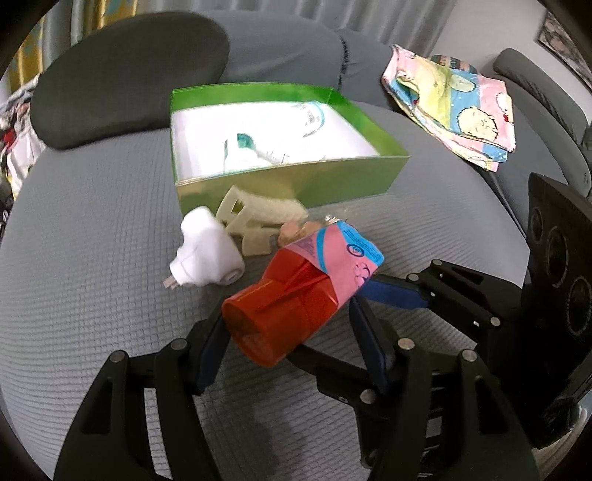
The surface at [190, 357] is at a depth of 0.068 m.
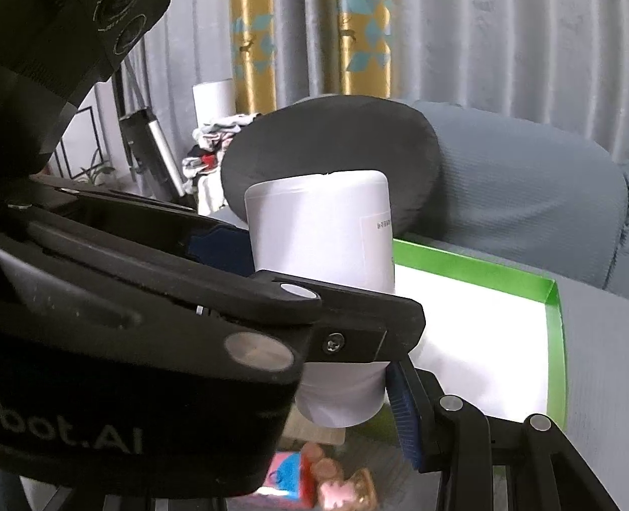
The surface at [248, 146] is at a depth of 0.515 m.
